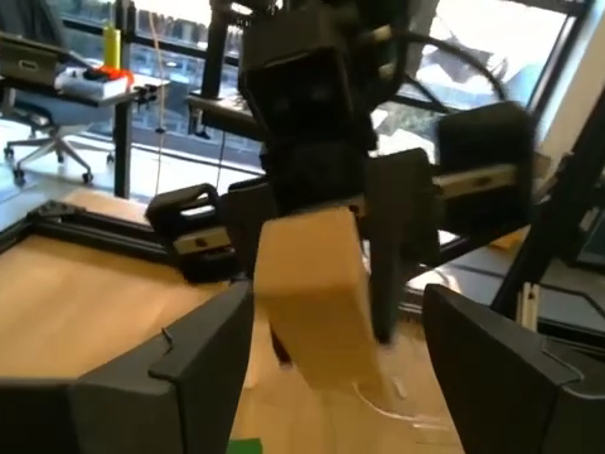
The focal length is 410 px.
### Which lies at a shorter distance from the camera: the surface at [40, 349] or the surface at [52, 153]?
surface at [40, 349]

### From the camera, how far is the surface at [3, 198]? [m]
2.417

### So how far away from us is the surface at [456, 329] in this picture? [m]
0.085

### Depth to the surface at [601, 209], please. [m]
2.860

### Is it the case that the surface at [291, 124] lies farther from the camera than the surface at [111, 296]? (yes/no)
No

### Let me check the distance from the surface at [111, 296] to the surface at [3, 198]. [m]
2.445

